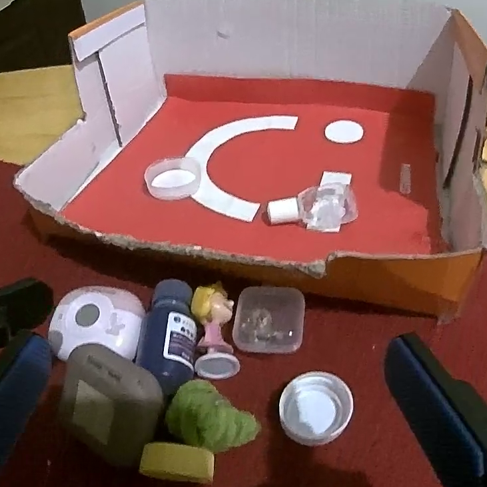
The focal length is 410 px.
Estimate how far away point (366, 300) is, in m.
0.194
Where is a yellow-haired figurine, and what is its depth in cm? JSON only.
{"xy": [213, 320], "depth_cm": 19.8}
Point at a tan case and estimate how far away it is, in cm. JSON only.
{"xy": [107, 402], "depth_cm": 15.1}
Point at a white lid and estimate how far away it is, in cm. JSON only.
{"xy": [315, 406], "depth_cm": 16.2}
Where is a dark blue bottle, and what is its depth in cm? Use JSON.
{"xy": [170, 329], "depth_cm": 18.3}
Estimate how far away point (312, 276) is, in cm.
17.6
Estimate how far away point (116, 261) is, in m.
0.253
